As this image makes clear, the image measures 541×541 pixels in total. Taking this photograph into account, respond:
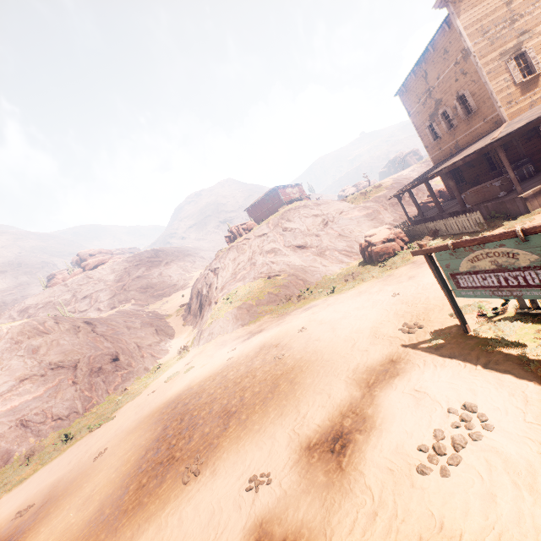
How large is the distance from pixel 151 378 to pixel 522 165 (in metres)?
27.8

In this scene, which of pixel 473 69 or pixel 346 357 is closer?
pixel 346 357

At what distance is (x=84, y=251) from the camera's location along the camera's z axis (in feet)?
205

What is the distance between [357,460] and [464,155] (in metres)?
15.6

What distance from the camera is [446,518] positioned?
10.2ft

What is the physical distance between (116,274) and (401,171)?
7085 cm

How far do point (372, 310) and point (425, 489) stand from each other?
25.3ft

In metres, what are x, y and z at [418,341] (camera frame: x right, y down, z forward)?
(3.89, 1.85, 7.09)

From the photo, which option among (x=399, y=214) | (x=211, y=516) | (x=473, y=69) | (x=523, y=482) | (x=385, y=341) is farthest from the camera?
(x=399, y=214)

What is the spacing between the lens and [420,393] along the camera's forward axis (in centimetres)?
527

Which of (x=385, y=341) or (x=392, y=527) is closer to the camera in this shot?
(x=392, y=527)

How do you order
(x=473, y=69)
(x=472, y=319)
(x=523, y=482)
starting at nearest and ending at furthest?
(x=523, y=482)
(x=472, y=319)
(x=473, y=69)

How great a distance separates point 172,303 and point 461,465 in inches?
1835

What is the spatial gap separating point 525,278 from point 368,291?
908 cm

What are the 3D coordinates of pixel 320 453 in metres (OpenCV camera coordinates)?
(0.95, 3.47, 5.13)

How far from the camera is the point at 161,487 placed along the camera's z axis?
22.5 ft

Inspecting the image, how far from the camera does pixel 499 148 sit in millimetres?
12062

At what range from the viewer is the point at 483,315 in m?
6.45

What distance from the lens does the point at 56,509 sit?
863 centimetres

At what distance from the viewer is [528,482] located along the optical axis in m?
3.12

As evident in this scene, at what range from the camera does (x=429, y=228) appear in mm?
17766

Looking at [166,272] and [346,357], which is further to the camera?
[166,272]

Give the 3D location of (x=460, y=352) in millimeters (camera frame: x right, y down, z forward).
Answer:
(4097, 1761, 5840)
